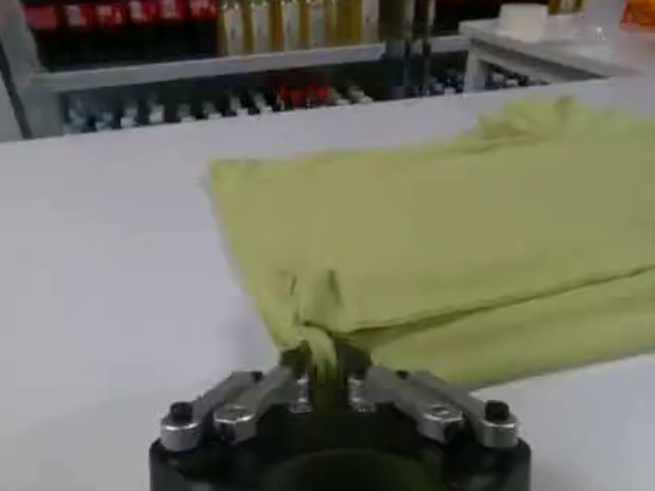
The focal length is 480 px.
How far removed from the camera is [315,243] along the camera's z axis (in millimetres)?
329

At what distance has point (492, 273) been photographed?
296mm

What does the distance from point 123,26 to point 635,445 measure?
1231mm

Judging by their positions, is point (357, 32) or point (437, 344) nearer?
point (437, 344)

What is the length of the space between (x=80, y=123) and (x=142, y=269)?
1.170 m

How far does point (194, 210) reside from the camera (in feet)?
1.235

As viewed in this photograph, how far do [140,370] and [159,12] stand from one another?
1097mm

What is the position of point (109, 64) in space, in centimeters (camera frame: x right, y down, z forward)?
(-53.5, -44.4, 112.8)

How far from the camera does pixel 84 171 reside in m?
0.440

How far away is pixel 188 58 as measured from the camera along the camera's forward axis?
46.24 inches

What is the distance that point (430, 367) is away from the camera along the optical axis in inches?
9.18

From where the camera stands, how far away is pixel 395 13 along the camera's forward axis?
122.2cm

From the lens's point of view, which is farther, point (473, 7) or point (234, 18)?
point (473, 7)

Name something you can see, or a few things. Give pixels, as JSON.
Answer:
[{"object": "fabric", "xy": [320, 351]}]

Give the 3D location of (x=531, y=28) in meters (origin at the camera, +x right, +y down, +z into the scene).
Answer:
(0.443, -0.476, 1.068)

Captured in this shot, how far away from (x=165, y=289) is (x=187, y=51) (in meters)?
1.059

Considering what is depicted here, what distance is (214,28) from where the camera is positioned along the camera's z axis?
3.845 ft

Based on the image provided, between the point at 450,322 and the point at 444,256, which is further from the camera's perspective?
the point at 444,256
